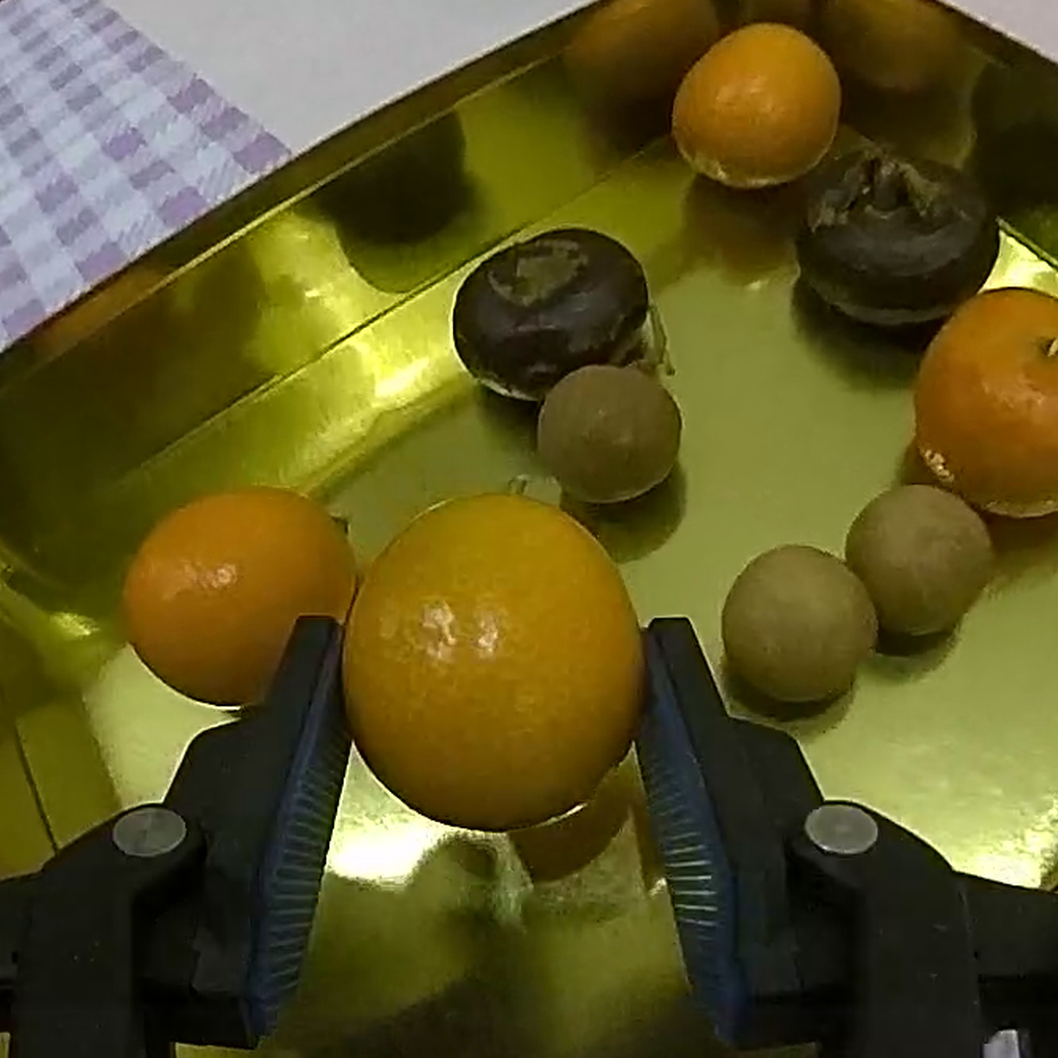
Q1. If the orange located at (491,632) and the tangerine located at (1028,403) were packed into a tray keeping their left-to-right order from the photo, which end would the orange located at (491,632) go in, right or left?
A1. left

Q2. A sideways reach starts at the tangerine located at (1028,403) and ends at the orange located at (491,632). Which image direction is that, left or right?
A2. left

